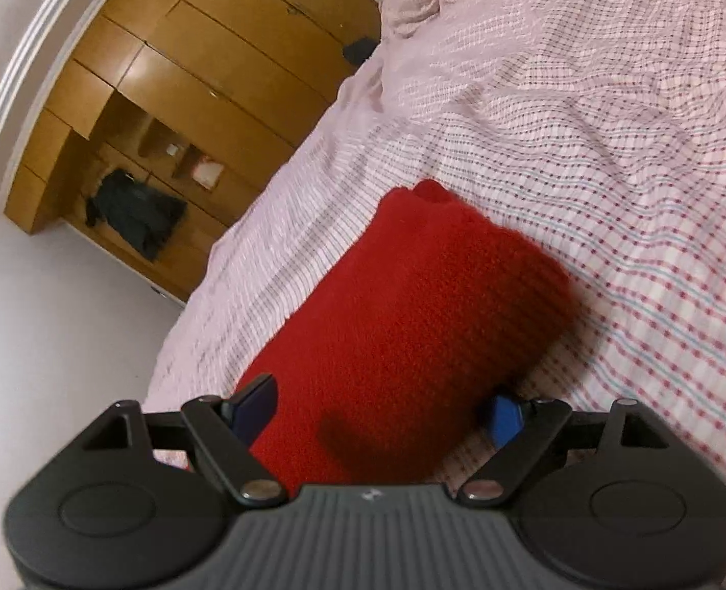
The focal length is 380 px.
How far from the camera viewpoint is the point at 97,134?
230.8 cm

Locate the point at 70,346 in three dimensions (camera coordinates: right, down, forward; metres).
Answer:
(-2.130, 0.367, 2.136)

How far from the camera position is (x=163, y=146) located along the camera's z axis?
278.5 centimetres

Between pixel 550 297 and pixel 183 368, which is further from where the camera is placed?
pixel 183 368

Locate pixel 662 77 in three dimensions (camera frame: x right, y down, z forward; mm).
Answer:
(177, -131, 144)

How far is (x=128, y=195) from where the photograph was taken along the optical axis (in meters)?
2.84

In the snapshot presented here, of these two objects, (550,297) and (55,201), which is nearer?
(550,297)

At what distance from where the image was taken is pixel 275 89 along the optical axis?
2.26 metres

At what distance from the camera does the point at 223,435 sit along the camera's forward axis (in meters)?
0.08

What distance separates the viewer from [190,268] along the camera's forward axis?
134.17 inches

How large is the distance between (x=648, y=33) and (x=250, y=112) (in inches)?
101.97

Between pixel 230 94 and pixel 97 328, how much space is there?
6.706ft

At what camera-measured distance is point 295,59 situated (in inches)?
85.90

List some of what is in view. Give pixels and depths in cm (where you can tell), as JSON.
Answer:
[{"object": "wardrobe", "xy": [204, 92], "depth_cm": 218.6}, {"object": "cloth", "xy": [409, 322]}]

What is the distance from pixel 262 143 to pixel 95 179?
1.85 metres

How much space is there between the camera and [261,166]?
99.27 inches

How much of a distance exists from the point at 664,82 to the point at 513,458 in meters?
0.23

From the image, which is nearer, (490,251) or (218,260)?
(490,251)
